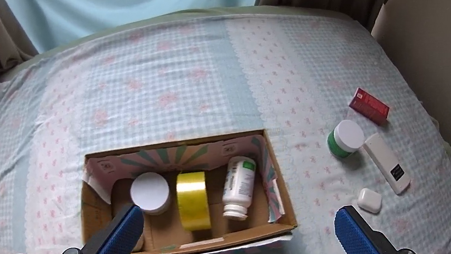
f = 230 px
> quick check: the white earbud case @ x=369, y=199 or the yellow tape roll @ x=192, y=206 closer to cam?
The yellow tape roll.
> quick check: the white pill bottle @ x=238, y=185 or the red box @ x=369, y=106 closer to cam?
The white pill bottle.
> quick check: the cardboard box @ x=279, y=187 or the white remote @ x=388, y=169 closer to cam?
The cardboard box.
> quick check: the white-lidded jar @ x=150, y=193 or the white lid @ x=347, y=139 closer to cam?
The white-lidded jar.
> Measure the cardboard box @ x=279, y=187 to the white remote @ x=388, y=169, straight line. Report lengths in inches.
12.3 inches.
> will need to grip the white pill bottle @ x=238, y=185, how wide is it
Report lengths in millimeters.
50 millimeters.
